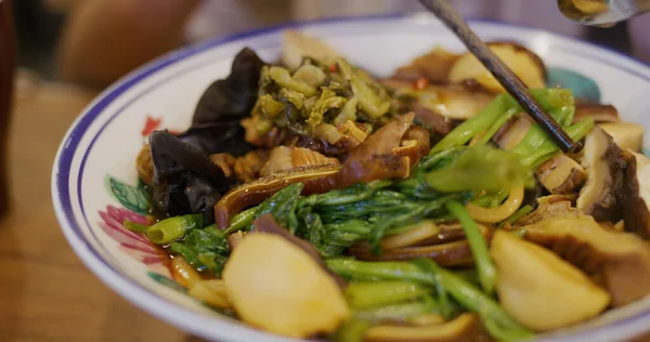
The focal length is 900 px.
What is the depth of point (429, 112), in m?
0.363
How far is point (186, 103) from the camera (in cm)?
39.6
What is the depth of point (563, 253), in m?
0.287
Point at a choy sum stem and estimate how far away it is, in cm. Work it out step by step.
Position in the image: (504, 109)
Edge pixels: (431, 148), (572, 95)
Size in pixels = sqrt((572 - 431)^2 + (148 - 95)^2) = 151 px
Actual size: about 5.8 cm
Distance from the camera = focal length * actual size / size in pixels = 900 * 5.8 / 151 = 34.6 cm
